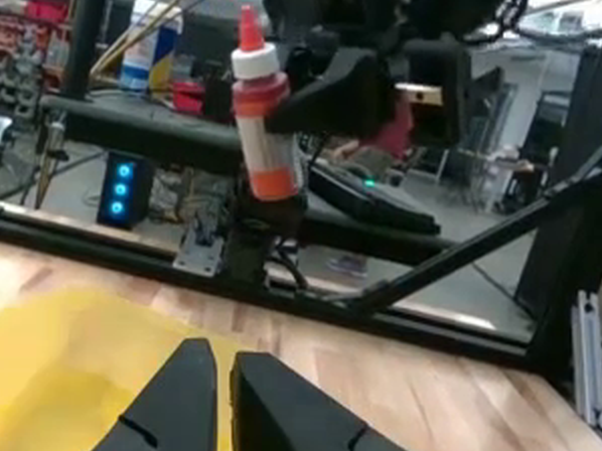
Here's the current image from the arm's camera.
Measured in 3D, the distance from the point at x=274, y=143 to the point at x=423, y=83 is 9.8 centimetres.
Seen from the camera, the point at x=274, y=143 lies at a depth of 43.4 centimetres.
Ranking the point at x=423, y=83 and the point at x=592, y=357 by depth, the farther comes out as the point at x=592, y=357.
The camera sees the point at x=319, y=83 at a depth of 42.0 centimetres.
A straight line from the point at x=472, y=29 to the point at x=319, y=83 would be 9.7 centimetres long.
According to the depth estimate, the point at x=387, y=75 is 42.9 centimetres from the camera.
